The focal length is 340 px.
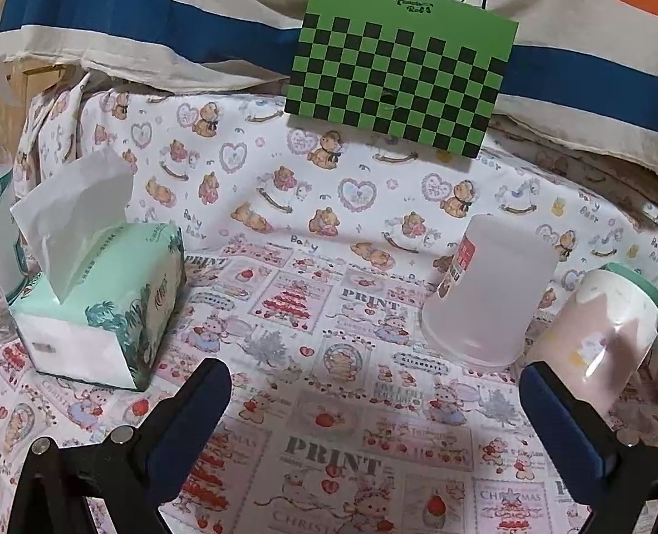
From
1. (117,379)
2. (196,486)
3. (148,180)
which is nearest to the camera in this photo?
(196,486)

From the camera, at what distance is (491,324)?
9.55 inches

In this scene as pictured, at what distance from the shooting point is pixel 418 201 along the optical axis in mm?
304

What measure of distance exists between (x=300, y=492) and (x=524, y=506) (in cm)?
13.1

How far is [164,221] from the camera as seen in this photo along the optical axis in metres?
0.37

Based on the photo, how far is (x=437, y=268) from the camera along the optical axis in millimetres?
340

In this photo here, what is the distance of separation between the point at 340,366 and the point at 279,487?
4.00 inches

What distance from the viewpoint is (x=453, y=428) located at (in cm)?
19.4

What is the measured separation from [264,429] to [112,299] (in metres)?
0.11

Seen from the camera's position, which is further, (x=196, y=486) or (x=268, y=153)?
(x=268, y=153)

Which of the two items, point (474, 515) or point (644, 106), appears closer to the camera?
point (474, 515)

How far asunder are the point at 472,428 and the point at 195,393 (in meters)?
0.19

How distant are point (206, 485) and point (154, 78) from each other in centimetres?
35.7

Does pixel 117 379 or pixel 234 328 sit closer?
pixel 117 379

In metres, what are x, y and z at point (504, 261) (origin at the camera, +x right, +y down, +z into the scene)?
(0.125, -0.004, 0.224)

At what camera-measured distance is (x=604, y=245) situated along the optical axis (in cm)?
28.9

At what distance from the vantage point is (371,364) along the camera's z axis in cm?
23.9

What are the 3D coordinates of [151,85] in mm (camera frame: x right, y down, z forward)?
(-207, -199, 309)

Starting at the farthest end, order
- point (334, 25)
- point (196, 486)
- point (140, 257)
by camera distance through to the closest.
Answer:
point (334, 25) → point (140, 257) → point (196, 486)

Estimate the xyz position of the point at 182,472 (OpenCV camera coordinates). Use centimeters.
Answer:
(-4.0, 5.3, 7.2)

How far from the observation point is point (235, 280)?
0.976 feet

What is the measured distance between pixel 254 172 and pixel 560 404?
30.9 centimetres

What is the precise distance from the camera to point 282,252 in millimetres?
352
